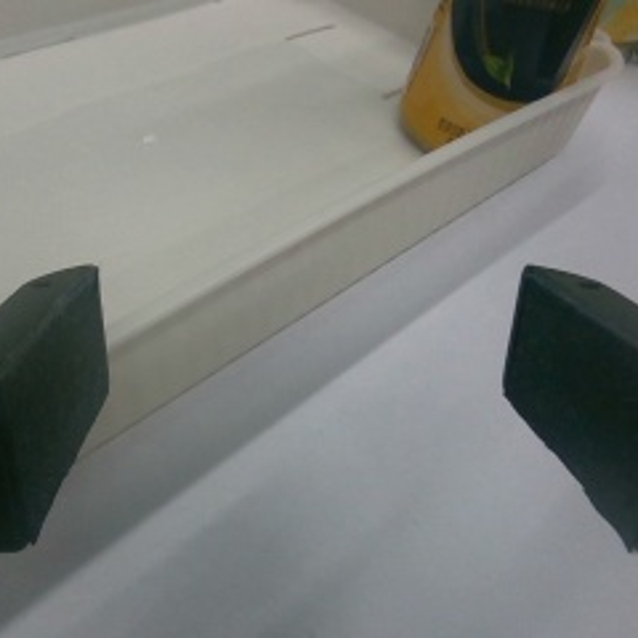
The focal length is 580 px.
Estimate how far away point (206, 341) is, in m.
0.138
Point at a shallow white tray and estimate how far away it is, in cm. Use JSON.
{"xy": [333, 251], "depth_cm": 15.5}
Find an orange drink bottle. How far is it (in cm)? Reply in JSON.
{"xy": [506, 62], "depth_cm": 19.0}
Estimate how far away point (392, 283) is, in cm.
18.0
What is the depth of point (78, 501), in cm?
12.6
